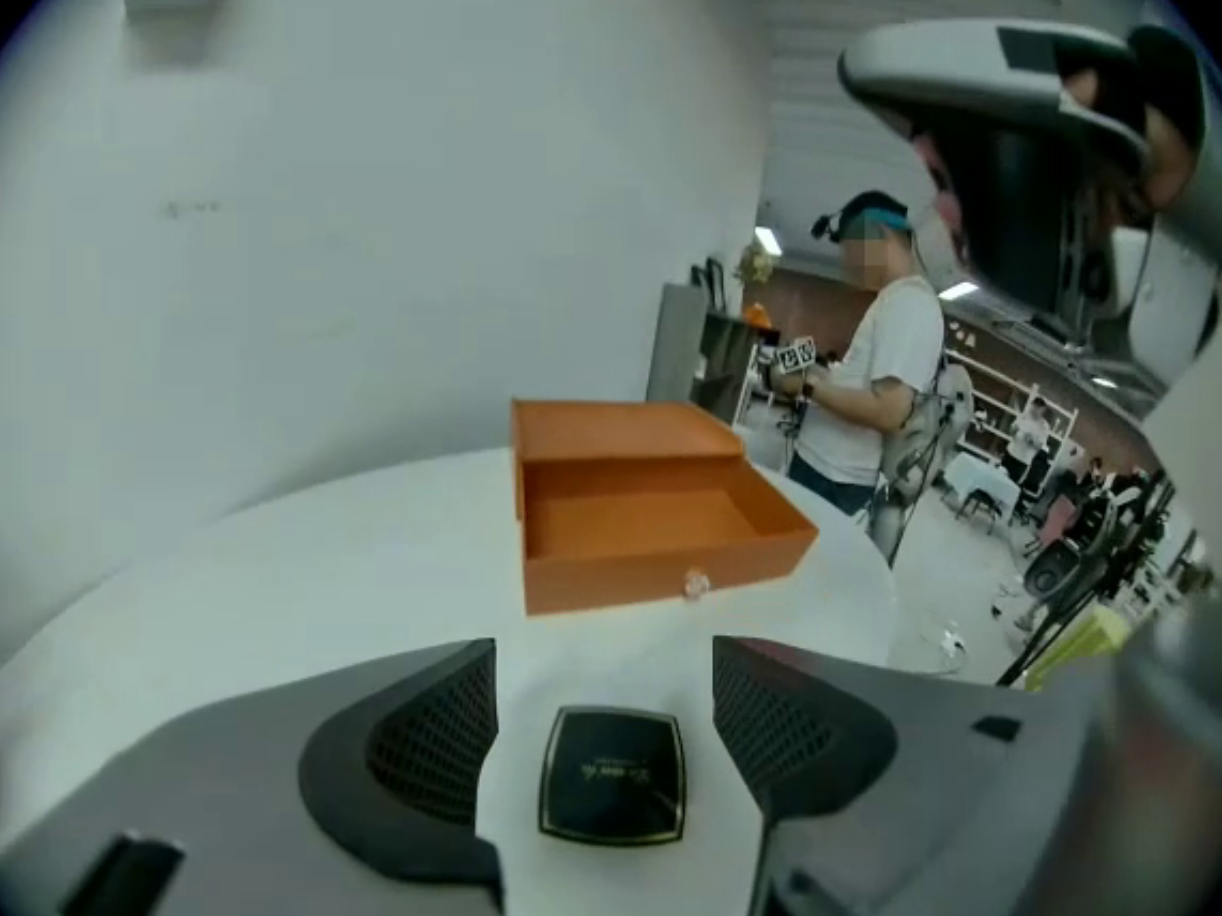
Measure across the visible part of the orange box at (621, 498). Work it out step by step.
True span ≈ 25.0 cm
Edges: (517, 509), (768, 483)
Apparent span = √((768 − 517)² + (509 − 483)²) = 252 px
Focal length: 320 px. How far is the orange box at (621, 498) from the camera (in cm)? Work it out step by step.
Distance from the camera = focal length × true span ÷ apparent span = 320 × 25.0 ÷ 252 = 31.7 cm
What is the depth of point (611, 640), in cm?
19.8
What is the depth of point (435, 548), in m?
0.246
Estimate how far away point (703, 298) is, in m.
0.769
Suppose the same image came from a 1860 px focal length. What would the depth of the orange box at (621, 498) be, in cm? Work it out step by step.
Distance from the camera = focal length × true span ÷ apparent span = 1860 × 25.0 ÷ 252 = 184.5 cm
